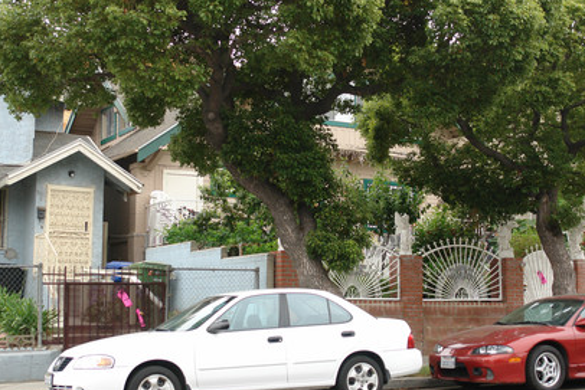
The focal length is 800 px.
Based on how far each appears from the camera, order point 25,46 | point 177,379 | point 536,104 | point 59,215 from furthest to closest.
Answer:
point 59,215 → point 536,104 → point 25,46 → point 177,379

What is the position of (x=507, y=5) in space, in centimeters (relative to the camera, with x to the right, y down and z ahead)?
(301, -265, 1126)

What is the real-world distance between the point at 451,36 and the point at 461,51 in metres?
0.30

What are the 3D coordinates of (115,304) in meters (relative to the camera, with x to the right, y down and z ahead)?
(-2.91, 1.80, 13.08)

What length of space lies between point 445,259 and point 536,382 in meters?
5.35

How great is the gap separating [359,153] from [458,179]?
9156mm

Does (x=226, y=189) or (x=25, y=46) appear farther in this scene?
(x=226, y=189)

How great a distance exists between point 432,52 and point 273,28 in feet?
7.94

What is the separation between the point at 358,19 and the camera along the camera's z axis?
1094 cm

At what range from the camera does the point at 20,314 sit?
13.1 meters

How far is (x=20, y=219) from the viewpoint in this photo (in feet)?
67.2

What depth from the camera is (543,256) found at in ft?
59.4

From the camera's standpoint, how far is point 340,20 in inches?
437

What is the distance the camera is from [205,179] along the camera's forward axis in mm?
24630

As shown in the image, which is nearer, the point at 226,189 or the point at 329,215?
the point at 329,215

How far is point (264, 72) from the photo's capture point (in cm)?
1237

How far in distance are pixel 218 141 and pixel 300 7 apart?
3.03 metres

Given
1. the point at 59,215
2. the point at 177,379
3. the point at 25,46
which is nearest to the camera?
the point at 177,379

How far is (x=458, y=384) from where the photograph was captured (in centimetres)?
1281

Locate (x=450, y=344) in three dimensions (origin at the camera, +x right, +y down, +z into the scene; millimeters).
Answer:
(2379, 2260, 11954)

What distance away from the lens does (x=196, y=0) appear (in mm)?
10502

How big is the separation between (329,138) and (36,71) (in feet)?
16.2

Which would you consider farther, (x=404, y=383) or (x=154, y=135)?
(x=154, y=135)
